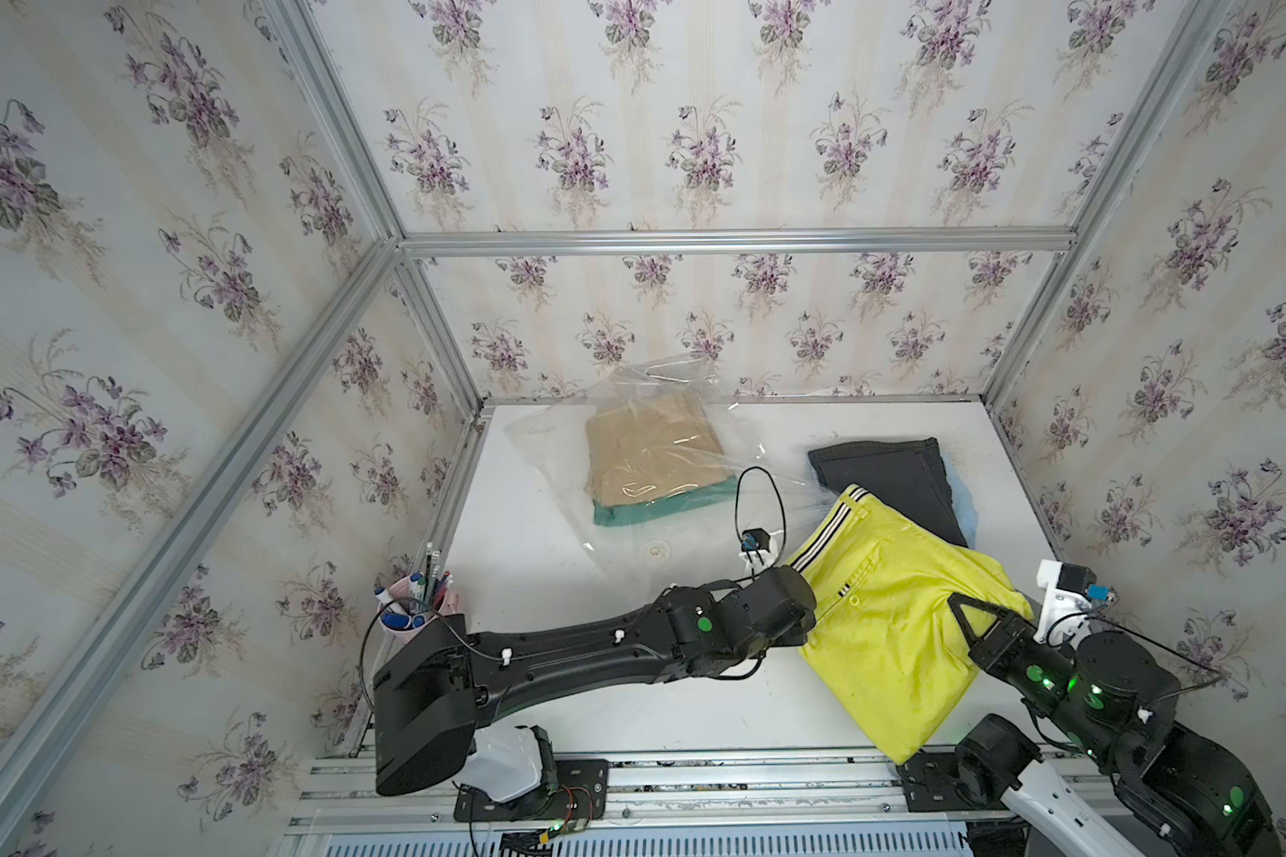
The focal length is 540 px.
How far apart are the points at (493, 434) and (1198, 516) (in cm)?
123.5
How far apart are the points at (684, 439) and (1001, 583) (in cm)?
58.2
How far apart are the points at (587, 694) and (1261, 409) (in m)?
0.869
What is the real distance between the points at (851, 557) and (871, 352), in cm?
60.2
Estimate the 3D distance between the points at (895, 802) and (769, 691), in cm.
21.7
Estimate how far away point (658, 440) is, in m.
1.003
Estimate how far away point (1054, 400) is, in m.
1.070
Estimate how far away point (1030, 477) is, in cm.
115.6
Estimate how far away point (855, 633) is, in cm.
70.6
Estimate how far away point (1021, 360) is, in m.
1.169
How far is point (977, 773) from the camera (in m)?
0.654
